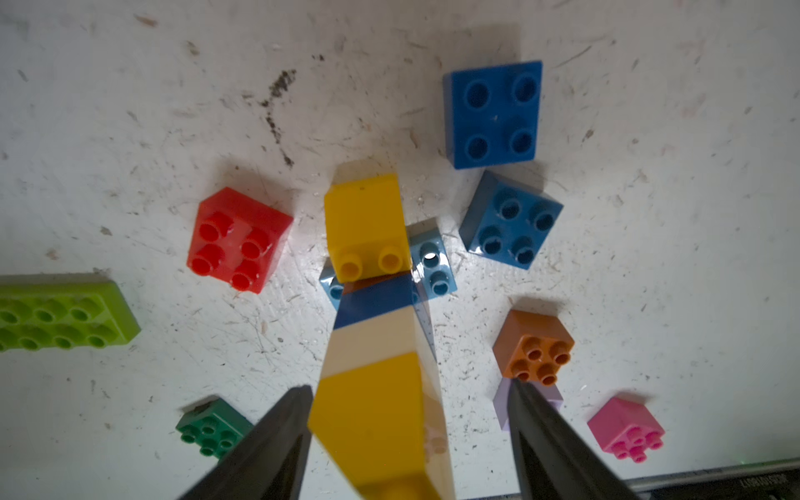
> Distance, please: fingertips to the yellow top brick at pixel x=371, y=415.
0.028 m
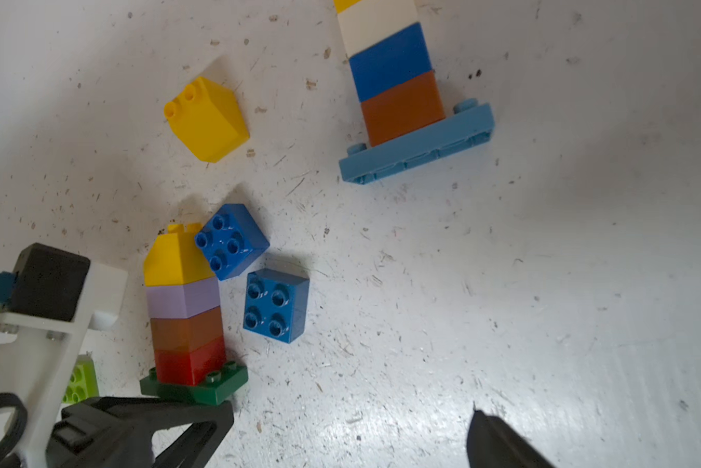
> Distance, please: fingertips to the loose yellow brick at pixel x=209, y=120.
0.166 m
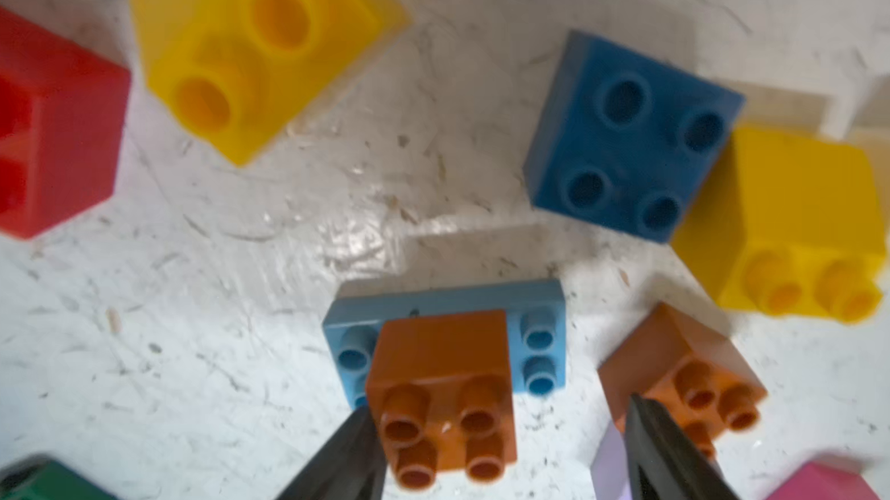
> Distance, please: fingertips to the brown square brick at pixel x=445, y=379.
0.024 m
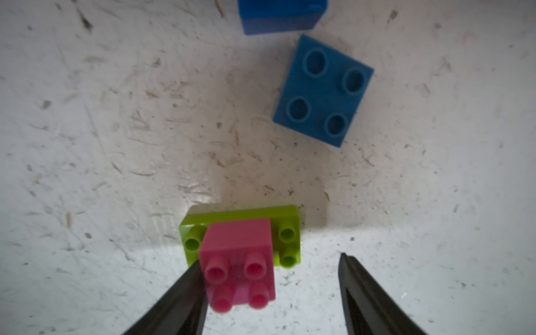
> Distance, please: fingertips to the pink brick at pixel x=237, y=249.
0.027 m
